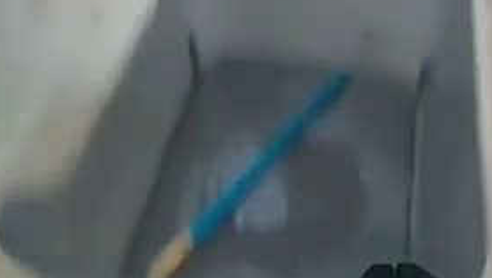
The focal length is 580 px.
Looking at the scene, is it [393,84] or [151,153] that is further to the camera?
[393,84]

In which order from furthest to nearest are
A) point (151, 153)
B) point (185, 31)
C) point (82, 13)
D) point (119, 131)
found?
point (82, 13) > point (185, 31) > point (151, 153) > point (119, 131)

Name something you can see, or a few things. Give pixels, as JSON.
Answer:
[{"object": "grey tray", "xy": [446, 124]}]

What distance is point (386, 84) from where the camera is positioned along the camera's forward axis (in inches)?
12.15

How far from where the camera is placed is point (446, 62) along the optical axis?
26.9cm

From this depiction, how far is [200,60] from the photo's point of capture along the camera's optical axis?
323 millimetres

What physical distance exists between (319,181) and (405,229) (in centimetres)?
4.7

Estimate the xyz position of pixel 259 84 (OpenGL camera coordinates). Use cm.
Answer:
(0.8, 2.9, -31.4)

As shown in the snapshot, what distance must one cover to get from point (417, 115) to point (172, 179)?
12.8 centimetres

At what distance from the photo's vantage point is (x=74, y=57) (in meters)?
0.335

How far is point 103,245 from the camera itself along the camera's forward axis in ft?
0.765

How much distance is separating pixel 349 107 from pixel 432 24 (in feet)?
0.195

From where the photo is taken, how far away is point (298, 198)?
0.864ft

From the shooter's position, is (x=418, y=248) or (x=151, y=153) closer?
(x=418, y=248)

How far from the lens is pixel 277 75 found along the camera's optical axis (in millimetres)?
318

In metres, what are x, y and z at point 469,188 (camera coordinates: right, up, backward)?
(0.068, -0.015, -0.166)

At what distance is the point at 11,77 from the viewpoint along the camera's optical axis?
0.326 m

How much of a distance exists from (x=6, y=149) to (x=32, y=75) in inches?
2.02
